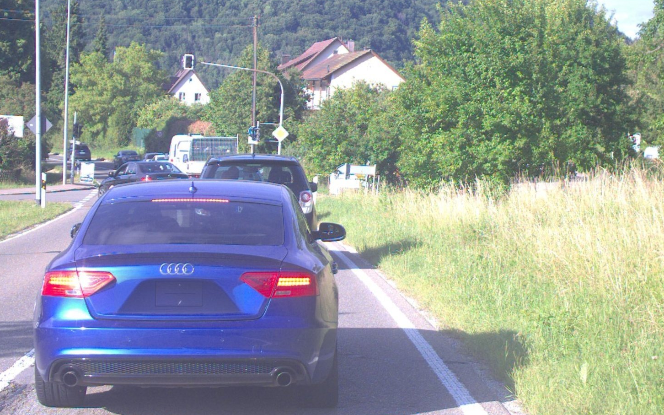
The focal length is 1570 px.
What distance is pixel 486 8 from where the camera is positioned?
4277 centimetres

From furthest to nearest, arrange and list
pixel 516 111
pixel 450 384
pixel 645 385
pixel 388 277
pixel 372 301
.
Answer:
1. pixel 516 111
2. pixel 388 277
3. pixel 372 301
4. pixel 450 384
5. pixel 645 385

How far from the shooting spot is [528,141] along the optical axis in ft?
135

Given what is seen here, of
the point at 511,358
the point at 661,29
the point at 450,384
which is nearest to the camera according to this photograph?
the point at 450,384

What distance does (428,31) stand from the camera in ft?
140

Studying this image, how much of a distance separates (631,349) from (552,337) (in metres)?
0.82

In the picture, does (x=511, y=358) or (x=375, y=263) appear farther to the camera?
(x=375, y=263)

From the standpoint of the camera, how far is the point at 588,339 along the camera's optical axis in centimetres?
1185

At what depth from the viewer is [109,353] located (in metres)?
8.50

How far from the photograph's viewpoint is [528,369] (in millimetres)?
10998

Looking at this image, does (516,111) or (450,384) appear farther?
(516,111)

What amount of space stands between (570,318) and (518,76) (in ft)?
95.8

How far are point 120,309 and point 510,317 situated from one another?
20.2 feet

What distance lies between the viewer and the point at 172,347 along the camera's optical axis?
8.46 m

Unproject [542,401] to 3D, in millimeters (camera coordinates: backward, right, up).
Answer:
(-9621, 1288, -1178)

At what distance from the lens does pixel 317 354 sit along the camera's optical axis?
8.65 m

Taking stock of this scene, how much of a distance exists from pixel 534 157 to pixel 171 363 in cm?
3665

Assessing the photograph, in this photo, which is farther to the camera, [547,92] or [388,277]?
[547,92]

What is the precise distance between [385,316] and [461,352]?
9.12 feet

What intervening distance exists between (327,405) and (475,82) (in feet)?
109

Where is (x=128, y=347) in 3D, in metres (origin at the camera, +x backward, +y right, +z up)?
(-8.47, -1.10, -0.75)

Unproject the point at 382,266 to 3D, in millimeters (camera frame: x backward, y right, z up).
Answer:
(-22932, 731, -858)

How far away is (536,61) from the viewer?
41.2 metres
